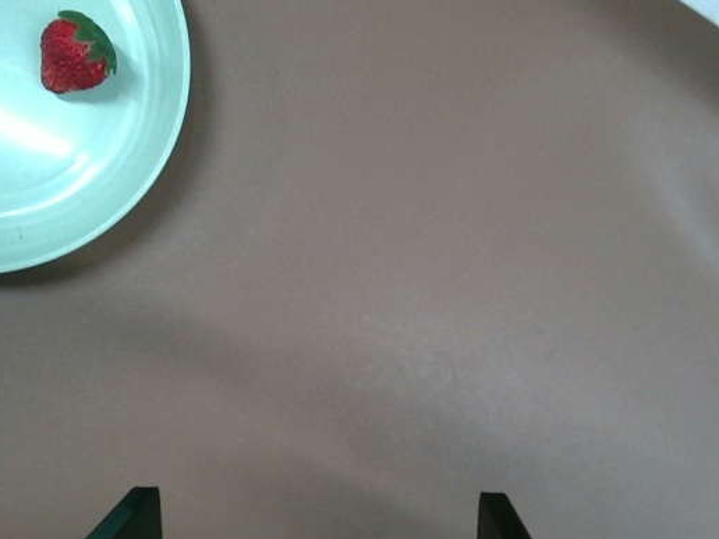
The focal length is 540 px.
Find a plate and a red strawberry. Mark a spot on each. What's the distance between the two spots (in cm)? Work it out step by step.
Plate: at (20, 172), depth ≈ 26.0 cm
Red strawberry: at (78, 60), depth ≈ 24.7 cm
Difference across the image ≈ 5.9 cm
Depth difference = 26.0 - 24.7 = 1.3 cm
Straight-line distance = √(difference across the image² + depth difference²) = √(5.9² + 1.3²) = 6.0 cm
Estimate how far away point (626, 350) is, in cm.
33.7
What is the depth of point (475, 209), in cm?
31.2
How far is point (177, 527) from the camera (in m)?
0.289
